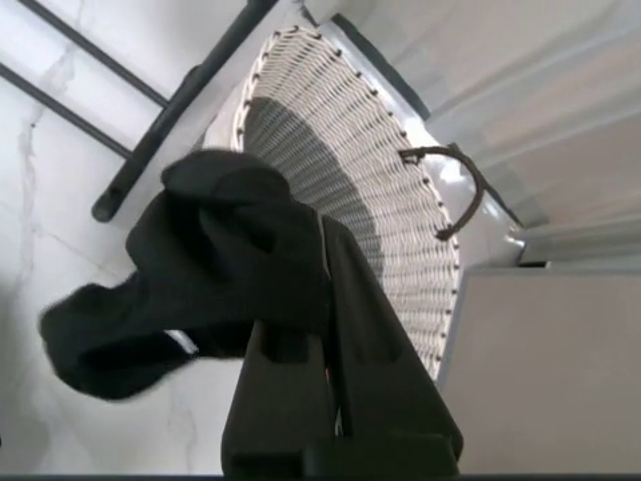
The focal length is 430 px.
**Question:** Estimate how far from the lens the point at (310, 86) is.
**Answer:** 650mm

**Question:** Would you say the point at (206, 425) or the point at (558, 48) is farther from the camera?
**Answer:** The point at (558, 48)

**Question:** How far back from the lens is the point at (74, 450)?
**Answer:** 695mm

**Question:** Roughly how far is the point at (558, 48) from the point at (570, 287) in the actual scene?
**Answer:** 596mm

**Question:** How far would I have to move to get from the point at (206, 425) to the point at (629, 265) in a straight line?
**Answer:** 1252mm

**Question:** How far does the camera sit from the point at (629, 265)?
**Answer:** 1338mm

**Question:** What is the distance between the camera and the point at (570, 287)?
**Answer:** 1201mm

**Question:** What's the depth of the point at (350, 40) in this frame?
**Answer:** 1221mm

